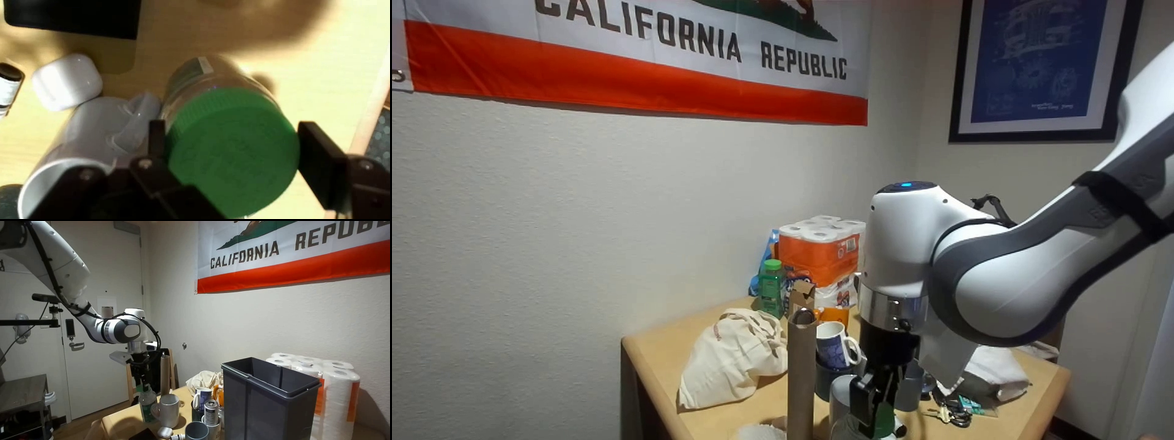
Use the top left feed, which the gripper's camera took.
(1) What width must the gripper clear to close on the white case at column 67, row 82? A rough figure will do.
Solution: Around 6 centimeters across.
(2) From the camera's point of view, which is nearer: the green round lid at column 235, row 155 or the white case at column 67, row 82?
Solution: Closer: the green round lid
